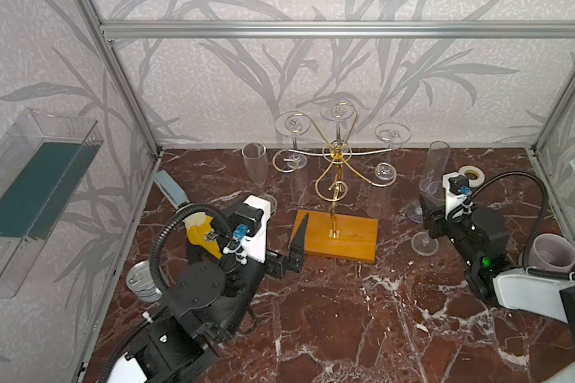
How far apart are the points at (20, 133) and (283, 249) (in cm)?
58.5
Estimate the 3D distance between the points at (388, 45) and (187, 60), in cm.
52.2
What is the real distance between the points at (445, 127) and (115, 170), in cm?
95.8
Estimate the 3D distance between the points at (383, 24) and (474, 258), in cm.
58.4
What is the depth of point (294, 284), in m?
0.955
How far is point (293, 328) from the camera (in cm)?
88.4
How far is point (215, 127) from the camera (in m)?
1.221
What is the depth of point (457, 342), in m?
0.866
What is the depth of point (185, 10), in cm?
95.1
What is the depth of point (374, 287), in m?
0.949
